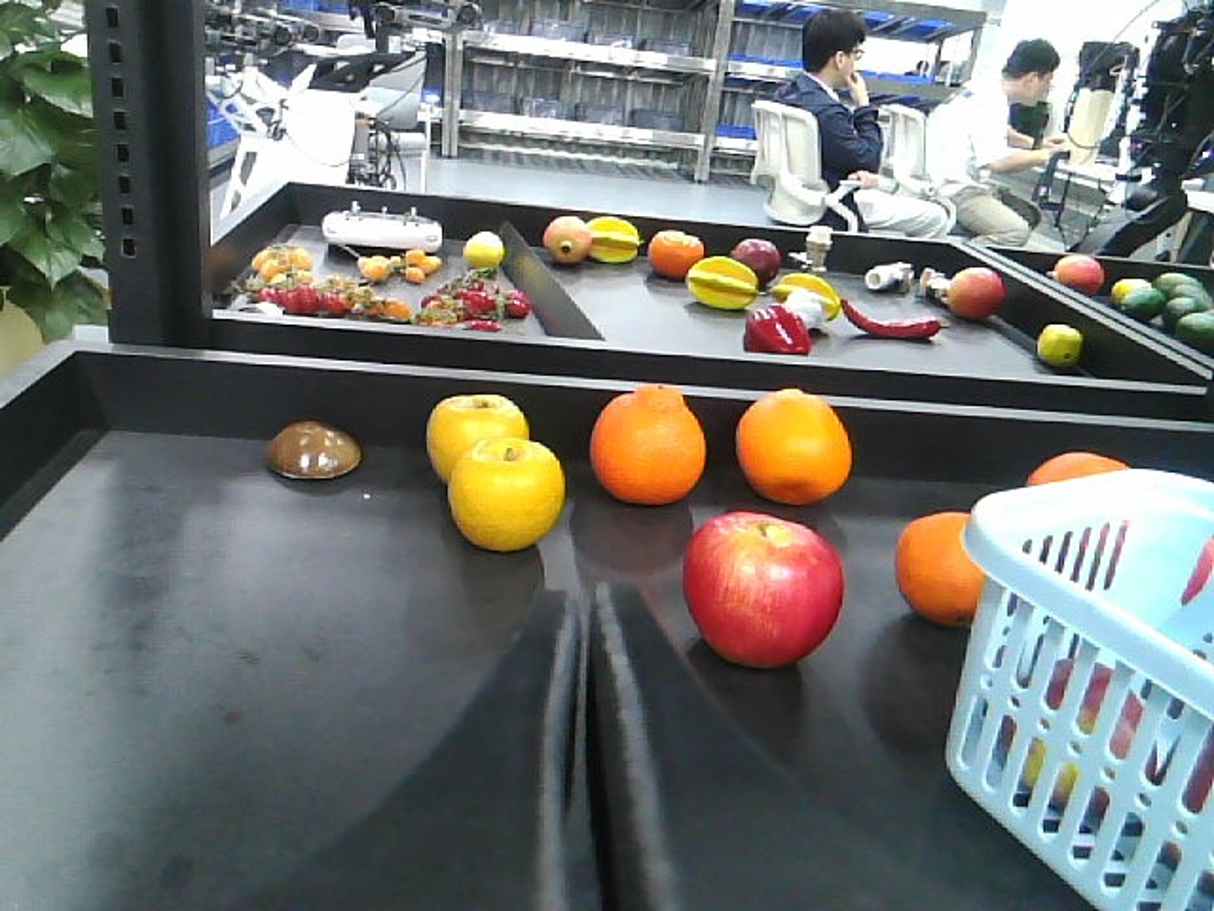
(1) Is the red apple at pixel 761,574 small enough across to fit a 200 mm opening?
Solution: Yes.
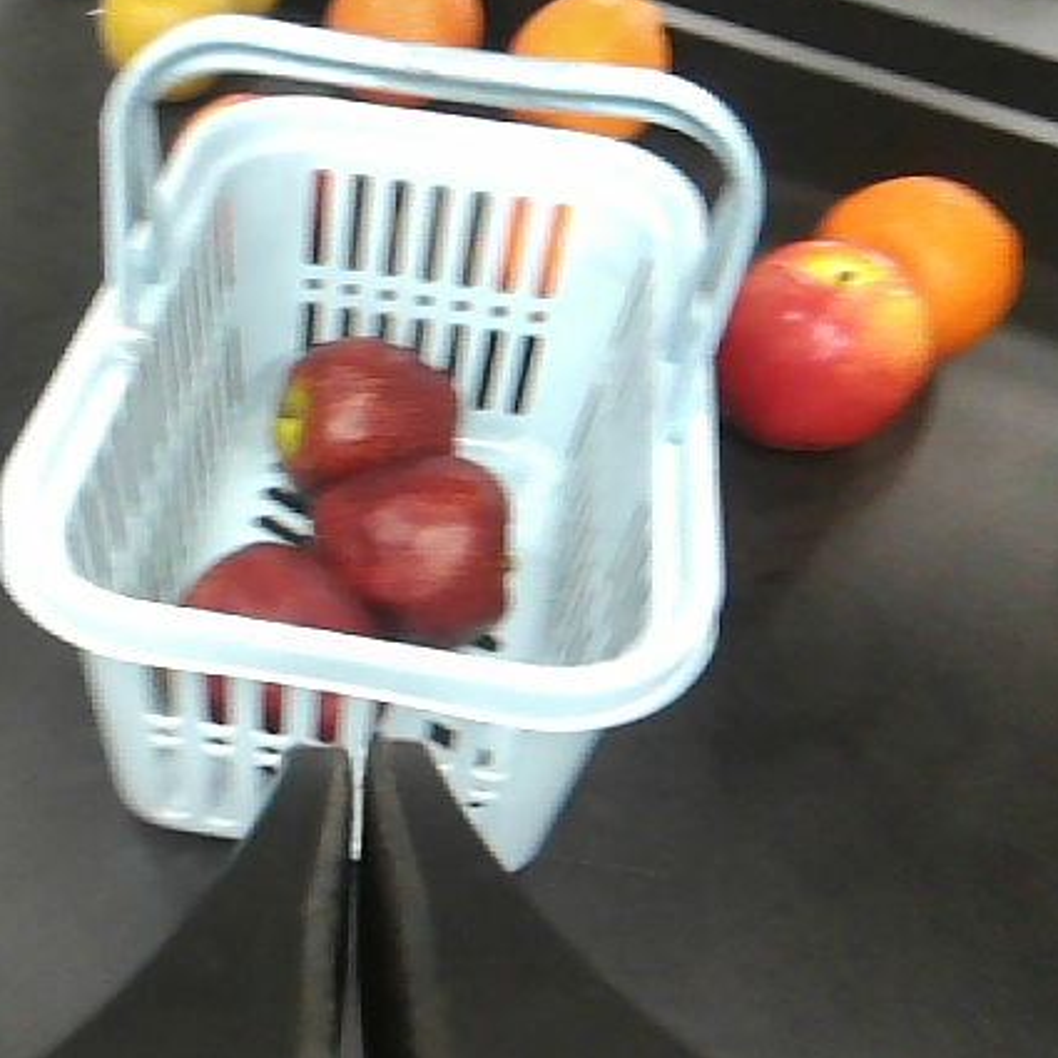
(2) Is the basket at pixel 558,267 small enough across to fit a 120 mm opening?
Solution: No.
